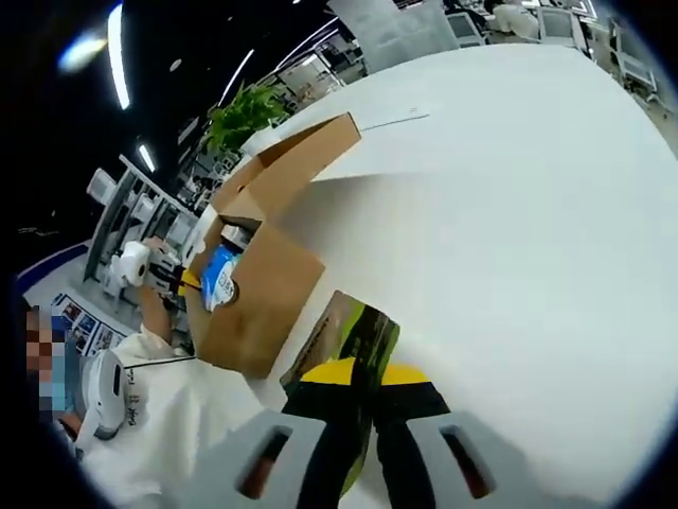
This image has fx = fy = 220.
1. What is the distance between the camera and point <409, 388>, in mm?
Around 74 millimeters.
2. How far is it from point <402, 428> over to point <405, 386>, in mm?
Around 23 millimeters.
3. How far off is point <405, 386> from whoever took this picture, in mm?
Around 76 millimeters.
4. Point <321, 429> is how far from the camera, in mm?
Around 51 millimeters.
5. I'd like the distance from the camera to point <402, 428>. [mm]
Around 54 millimeters.
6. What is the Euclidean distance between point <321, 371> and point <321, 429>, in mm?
Around 38 millimeters.
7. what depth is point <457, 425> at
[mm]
Around 49 millimeters.
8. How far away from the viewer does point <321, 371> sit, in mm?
Around 88 millimeters.
